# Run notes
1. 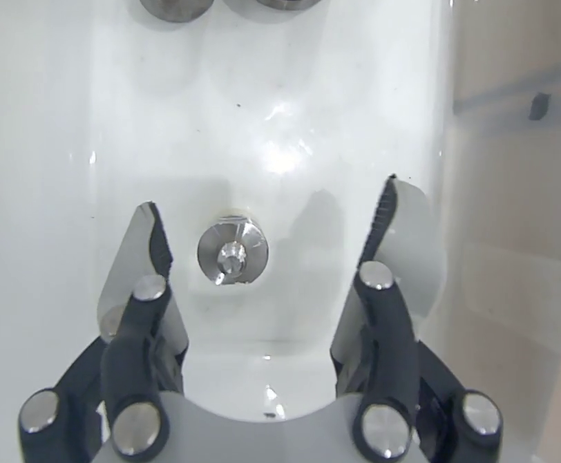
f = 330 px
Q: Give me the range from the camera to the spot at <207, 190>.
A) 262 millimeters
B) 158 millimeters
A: B) 158 millimeters
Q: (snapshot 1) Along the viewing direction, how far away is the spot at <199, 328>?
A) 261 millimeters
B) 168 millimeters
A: B) 168 millimeters
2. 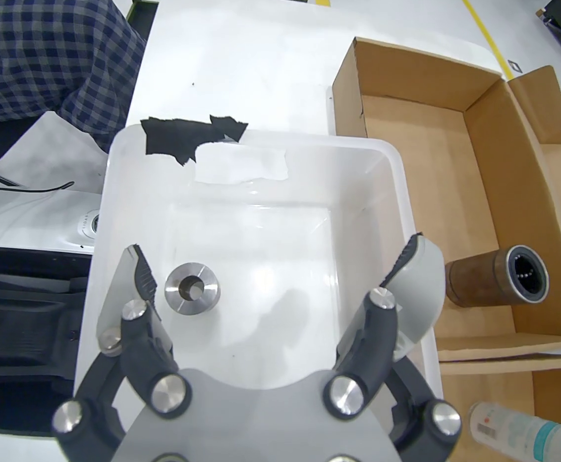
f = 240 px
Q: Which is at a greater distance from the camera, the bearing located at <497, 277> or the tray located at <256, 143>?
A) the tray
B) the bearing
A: B) the bearing
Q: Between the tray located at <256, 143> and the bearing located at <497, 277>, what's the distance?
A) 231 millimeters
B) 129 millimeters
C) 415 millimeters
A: A) 231 millimeters
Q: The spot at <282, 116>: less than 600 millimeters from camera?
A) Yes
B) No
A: A) Yes
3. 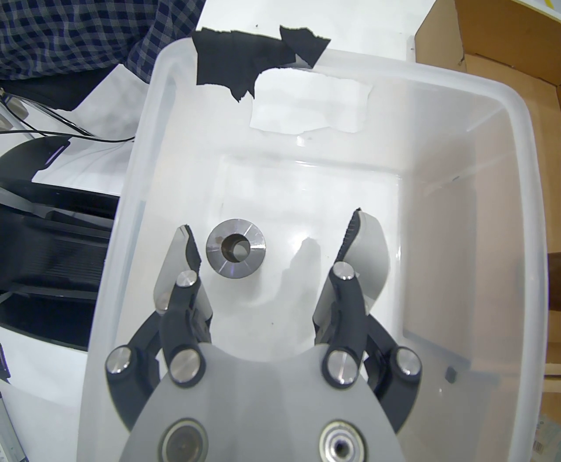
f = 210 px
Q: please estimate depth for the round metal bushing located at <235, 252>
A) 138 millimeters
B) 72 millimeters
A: A) 138 millimeters
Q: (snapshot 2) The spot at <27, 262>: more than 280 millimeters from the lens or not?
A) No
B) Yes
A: B) Yes
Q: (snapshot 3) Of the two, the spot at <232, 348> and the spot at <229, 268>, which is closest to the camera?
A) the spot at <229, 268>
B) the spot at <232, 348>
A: A) the spot at <229, 268>
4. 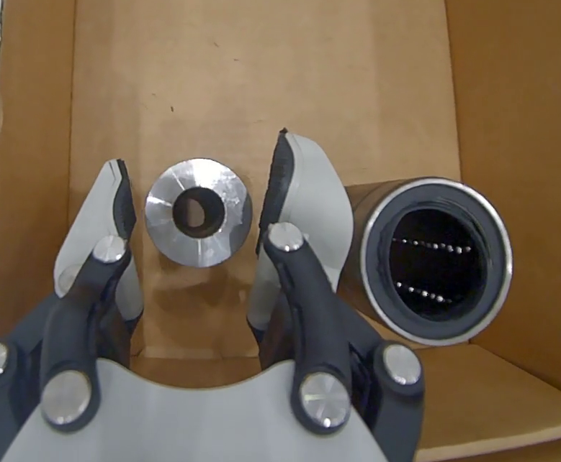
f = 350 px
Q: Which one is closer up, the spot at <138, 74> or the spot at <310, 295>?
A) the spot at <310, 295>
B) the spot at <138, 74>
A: A) the spot at <310, 295>
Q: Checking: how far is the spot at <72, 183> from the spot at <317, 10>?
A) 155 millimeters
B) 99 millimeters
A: A) 155 millimeters
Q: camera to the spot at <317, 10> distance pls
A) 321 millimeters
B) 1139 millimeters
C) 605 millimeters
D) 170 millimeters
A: D) 170 millimeters
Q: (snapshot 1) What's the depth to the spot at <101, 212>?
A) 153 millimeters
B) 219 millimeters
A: A) 153 millimeters
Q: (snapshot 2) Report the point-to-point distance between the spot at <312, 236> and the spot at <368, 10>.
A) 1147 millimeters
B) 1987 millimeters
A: B) 1987 millimeters
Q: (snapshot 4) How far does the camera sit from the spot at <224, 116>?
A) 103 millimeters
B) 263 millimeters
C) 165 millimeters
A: C) 165 millimeters
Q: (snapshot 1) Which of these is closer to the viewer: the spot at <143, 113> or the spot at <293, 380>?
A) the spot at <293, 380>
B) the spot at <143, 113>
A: B) the spot at <143, 113>
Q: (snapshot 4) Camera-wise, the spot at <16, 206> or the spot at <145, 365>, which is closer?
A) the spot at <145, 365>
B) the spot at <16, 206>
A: B) the spot at <16, 206>
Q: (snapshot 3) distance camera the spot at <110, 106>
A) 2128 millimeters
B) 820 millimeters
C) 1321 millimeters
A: B) 820 millimeters
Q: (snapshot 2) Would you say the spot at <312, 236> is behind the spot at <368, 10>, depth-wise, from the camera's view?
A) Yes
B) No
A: B) No
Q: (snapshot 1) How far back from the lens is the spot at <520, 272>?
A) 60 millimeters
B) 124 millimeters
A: B) 124 millimeters
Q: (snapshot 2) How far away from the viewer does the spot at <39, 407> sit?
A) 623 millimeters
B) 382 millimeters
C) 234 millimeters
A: B) 382 millimeters
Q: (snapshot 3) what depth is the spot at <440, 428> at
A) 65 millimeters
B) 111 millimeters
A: B) 111 millimeters
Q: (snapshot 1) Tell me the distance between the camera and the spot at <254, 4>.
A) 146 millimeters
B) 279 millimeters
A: A) 146 millimeters
